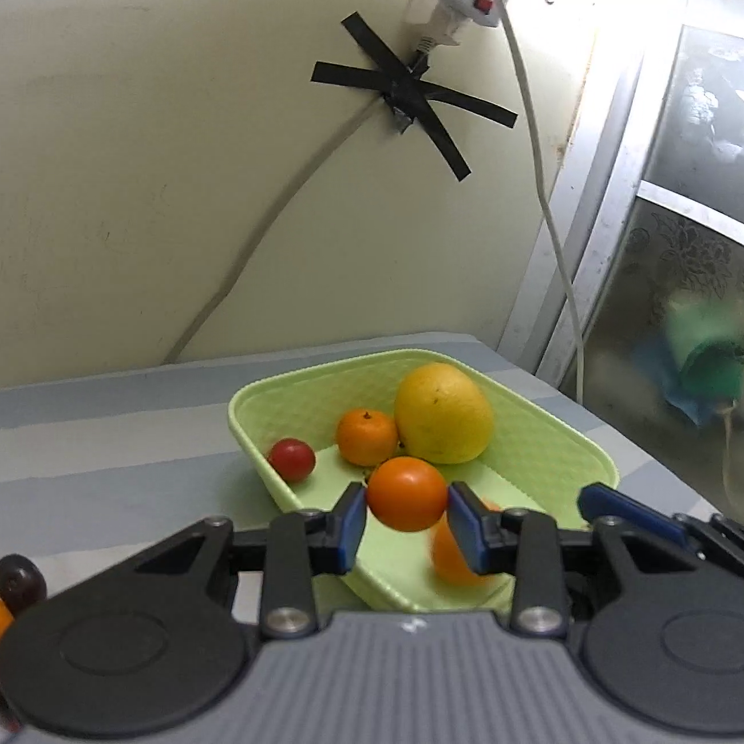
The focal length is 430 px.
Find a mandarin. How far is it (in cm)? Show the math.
Location: (366, 436)
Edge pixels: (335, 435), (398, 442)
Apparent size = √((398 − 335)² + (442 − 435)²) = 63 px
Physical size ≈ 3.7 cm
Depth = focal length × physical size ÷ apparent size = 430 × 3.7 ÷ 63 = 25.3 cm
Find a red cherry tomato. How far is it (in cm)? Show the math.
Location: (290, 458)
Edge pixels: (277, 442), (307, 476)
Apparent size = √((307 − 277)² + (476 − 442)²) = 45 px
Physical size ≈ 2.5 cm
Depth = focal length × physical size ÷ apparent size = 430 × 2.5 ÷ 45 = 23.9 cm
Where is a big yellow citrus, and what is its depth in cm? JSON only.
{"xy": [442, 414], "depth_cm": 23.7}
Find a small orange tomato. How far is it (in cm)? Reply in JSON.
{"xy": [406, 494], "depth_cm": 14.6}
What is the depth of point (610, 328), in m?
0.493
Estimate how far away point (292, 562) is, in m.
0.080
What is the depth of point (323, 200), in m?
0.328
